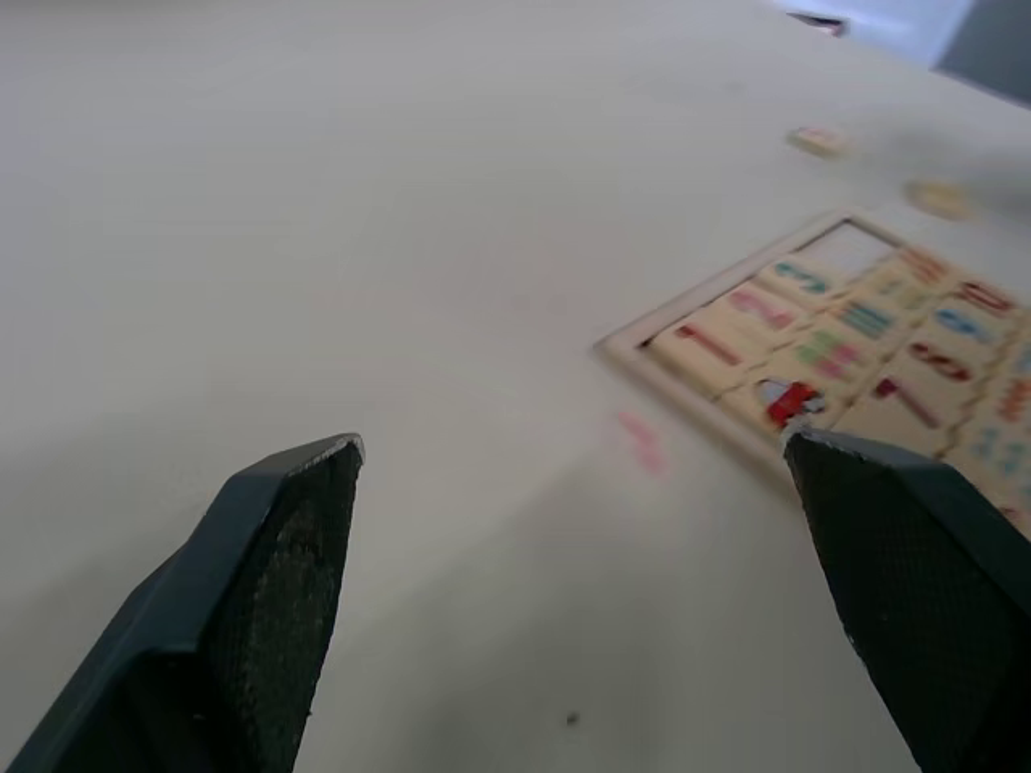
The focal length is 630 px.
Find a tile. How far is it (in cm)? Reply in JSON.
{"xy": [696, 347], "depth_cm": 19.9}
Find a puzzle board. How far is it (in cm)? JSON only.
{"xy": [846, 326], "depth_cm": 22.7}
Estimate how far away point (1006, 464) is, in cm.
18.8
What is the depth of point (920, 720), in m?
0.07
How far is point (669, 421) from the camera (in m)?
0.17
